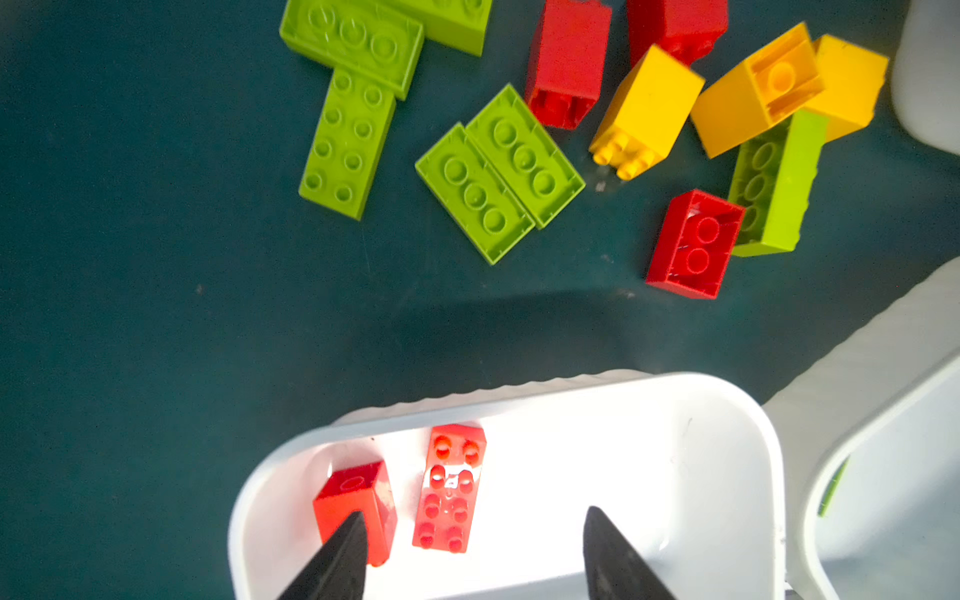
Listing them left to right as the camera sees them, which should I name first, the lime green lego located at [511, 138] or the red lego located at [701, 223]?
the lime green lego
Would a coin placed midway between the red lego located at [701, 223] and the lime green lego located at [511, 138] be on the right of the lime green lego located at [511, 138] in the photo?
yes
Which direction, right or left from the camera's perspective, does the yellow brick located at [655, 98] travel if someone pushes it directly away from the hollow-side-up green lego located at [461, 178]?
right
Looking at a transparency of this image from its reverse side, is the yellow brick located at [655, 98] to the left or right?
left
